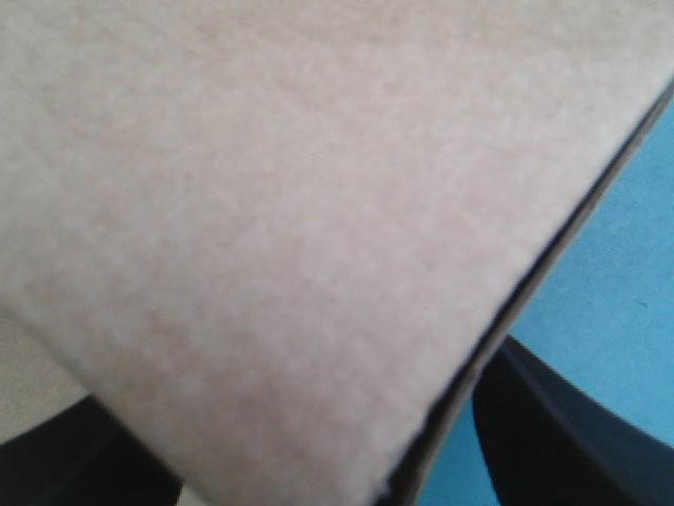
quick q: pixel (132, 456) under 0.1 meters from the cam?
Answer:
yes
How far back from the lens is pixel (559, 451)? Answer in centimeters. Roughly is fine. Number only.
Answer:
8
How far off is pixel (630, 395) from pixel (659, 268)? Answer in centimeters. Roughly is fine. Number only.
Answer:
6
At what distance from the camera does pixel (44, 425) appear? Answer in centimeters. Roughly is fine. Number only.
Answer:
8
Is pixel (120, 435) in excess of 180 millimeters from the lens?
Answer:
no
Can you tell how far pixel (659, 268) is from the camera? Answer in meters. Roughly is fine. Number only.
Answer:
0.24
